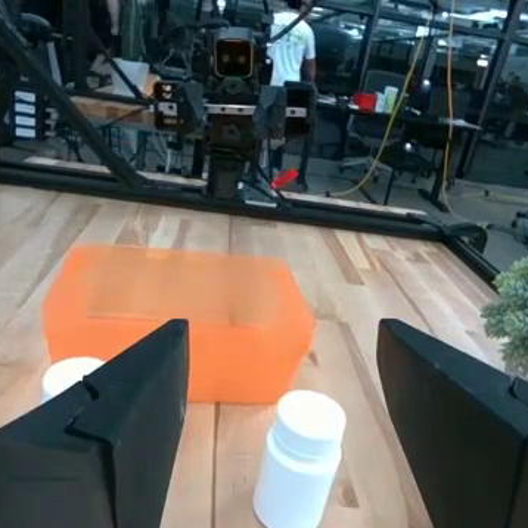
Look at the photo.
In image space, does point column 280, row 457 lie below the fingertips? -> yes
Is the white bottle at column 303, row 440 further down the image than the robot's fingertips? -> yes
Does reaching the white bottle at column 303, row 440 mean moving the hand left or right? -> right
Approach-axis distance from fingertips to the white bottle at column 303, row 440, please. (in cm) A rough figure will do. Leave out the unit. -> 9
